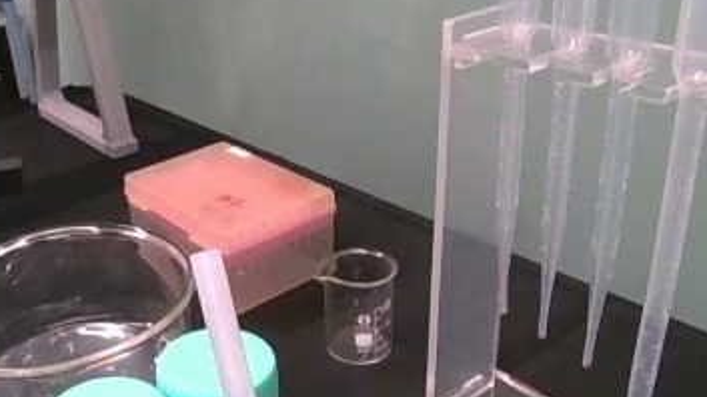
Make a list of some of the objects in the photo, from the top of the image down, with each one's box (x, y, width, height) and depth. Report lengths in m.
1. pink plastic box: [124, 142, 212, 171]; 0.445 m
2. small glass beaker: [316, 249, 83, 116]; 0.382 m

